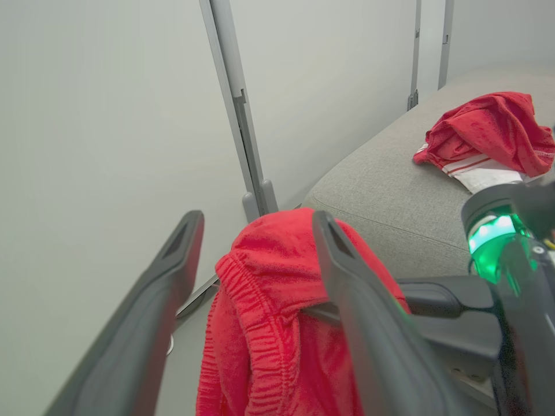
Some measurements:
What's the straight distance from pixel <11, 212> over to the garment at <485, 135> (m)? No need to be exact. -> ~0.70 m
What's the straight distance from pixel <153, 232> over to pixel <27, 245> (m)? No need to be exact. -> ~0.22 m
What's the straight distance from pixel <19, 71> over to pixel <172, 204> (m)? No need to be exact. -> ~0.34 m
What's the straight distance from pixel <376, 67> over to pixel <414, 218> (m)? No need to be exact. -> ~0.91 m
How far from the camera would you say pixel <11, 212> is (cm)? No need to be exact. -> ~40 cm
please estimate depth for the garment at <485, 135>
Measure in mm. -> ~383 mm
